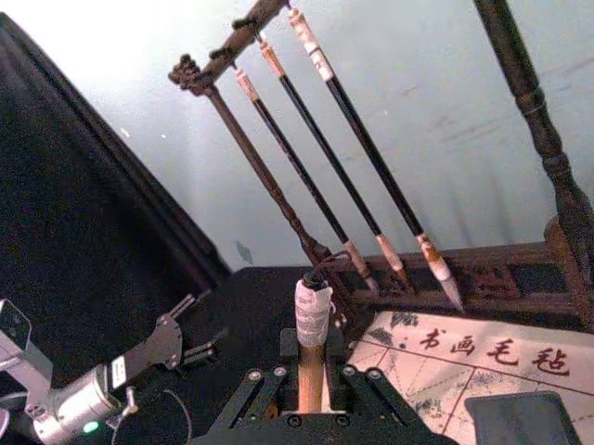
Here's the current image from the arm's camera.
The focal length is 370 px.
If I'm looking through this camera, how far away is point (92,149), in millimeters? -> 897 mm
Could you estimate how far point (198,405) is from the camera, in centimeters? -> 54.2 cm
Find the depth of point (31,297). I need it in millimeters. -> 811 mm
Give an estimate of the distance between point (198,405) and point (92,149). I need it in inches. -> 26.7 in
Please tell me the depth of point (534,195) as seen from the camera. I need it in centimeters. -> 33.8 cm
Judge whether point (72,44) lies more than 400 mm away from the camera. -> Yes
